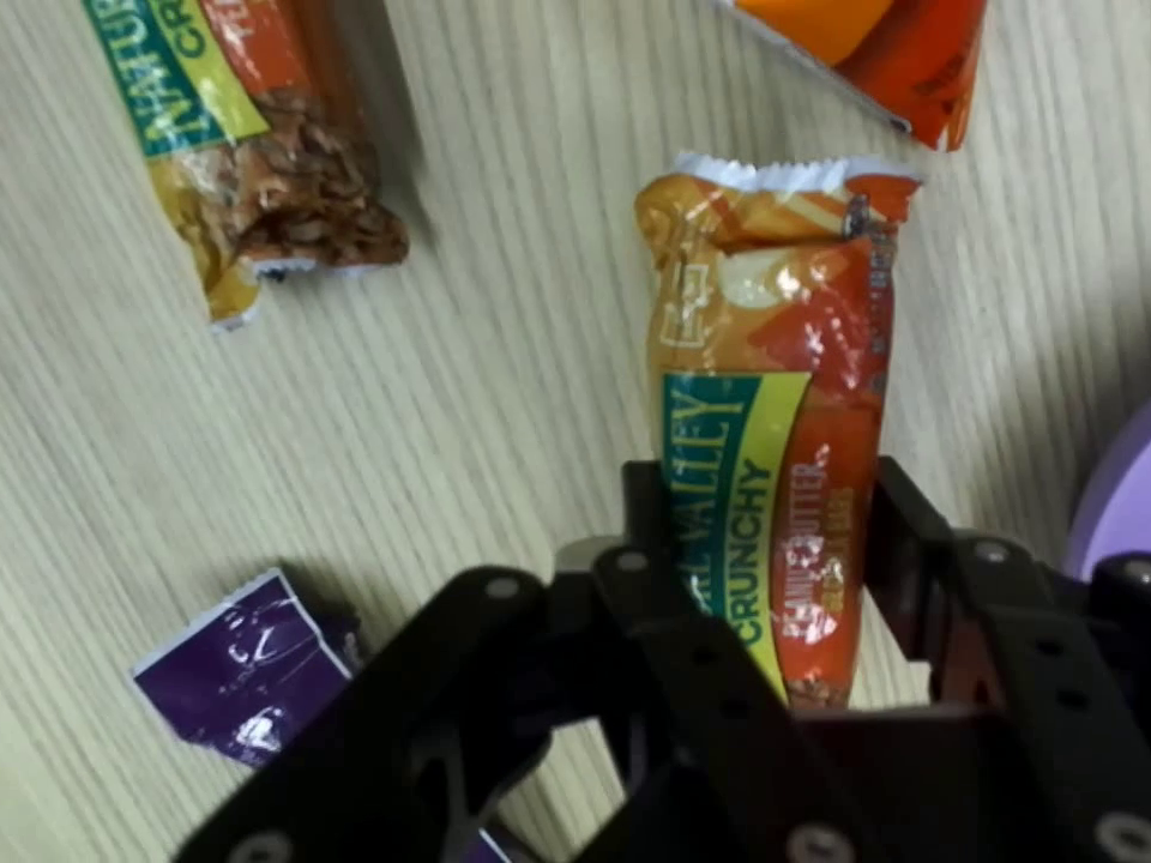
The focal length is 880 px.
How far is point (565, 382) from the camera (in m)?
0.204
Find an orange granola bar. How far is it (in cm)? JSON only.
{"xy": [754, 324], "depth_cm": 14.6}
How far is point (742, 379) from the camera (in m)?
0.148
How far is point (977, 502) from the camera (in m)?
0.210
